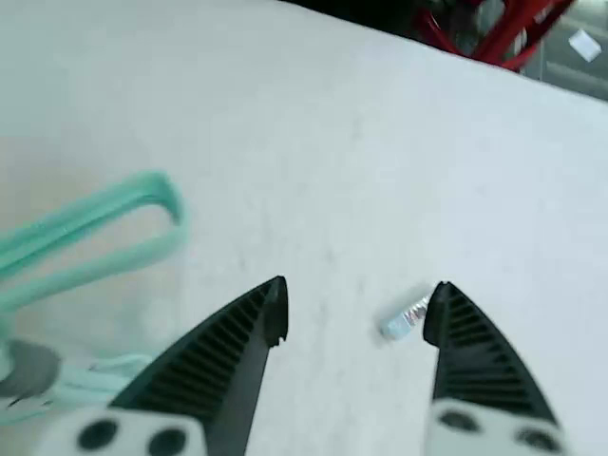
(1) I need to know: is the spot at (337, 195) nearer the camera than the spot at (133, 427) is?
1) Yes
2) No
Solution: 2) No
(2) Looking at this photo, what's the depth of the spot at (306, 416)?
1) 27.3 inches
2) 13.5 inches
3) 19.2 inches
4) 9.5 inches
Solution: 2) 13.5 inches
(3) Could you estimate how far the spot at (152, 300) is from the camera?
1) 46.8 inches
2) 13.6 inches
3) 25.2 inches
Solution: 2) 13.6 inches
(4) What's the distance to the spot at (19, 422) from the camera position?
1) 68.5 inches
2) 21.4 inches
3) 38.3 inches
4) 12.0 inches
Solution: 4) 12.0 inches
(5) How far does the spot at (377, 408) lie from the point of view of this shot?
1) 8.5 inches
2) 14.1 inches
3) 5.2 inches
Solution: 2) 14.1 inches
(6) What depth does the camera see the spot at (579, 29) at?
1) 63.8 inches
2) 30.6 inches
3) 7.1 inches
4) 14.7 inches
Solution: 1) 63.8 inches
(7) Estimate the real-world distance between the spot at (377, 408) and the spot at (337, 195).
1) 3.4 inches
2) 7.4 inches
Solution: 2) 7.4 inches
